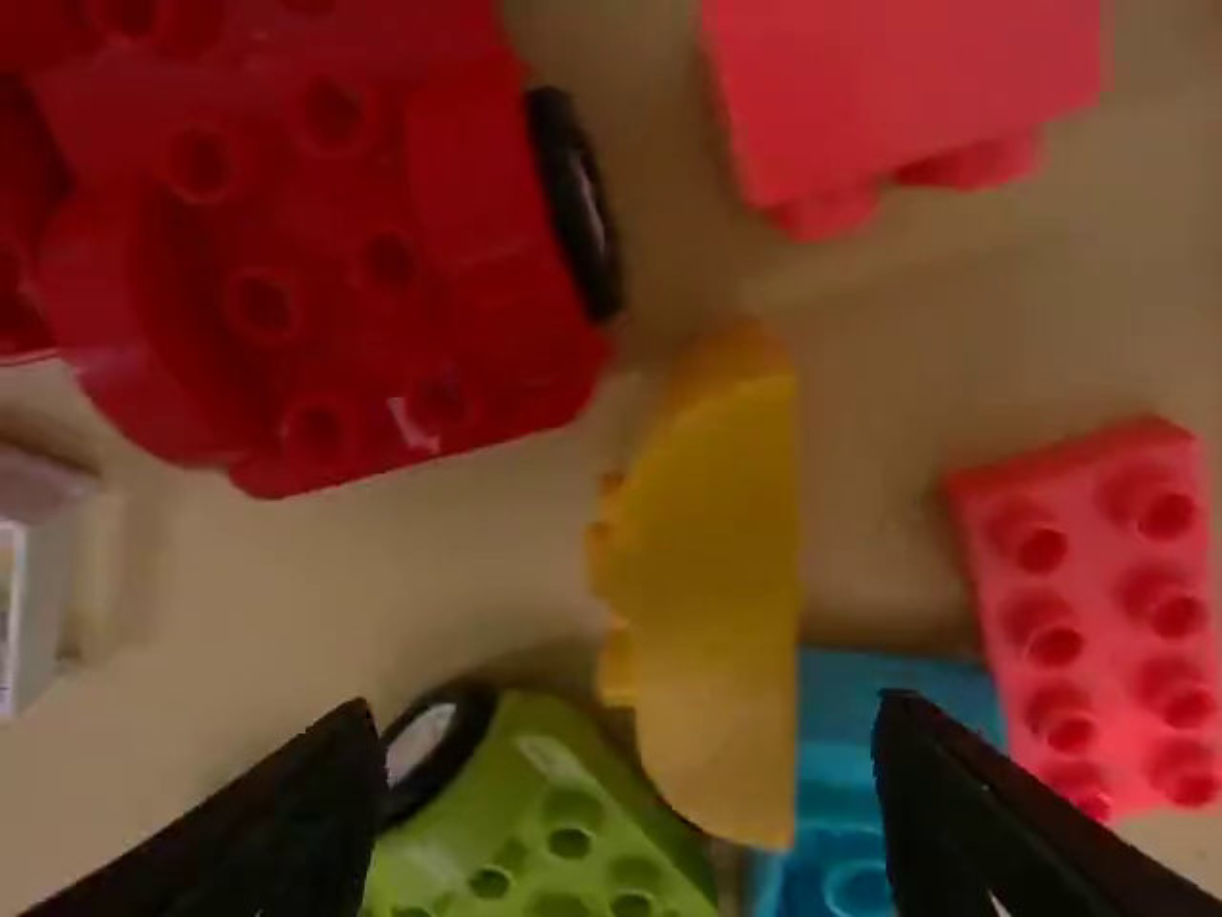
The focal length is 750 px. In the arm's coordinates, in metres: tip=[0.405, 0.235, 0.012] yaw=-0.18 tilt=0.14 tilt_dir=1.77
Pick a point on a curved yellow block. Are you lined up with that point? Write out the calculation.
Curved yellow block: pixel (716, 593)
Going straight down, the gripper lands at: (631, 731)
Error right in the image ≈ 0.011 m
Error up in the image ≈ 0.020 m
Image right, in the arm's axes = (cos(yaw), sin(yaw)) = (cos(-0.18), sin(-0.18)) = (0.984, -0.179)
Image up, in the arm's axes = (-sin(yaw), cos(yaw)) = (0.179, 0.984)
Move = error right × image right + error up × image up = 0.011 × (0.984, -0.179) + 0.020 × (0.179, 0.984) = (0.014, 0.018) m
Target = tip + move = (0.405, 0.235) + (0.014, 0.018) = (0.419, 0.253) m
Length of the move = √(0.014² + 0.018²) = 0.023 m
Lined up (within 0.02 m)? 0.023 ≥ 0.02, so no
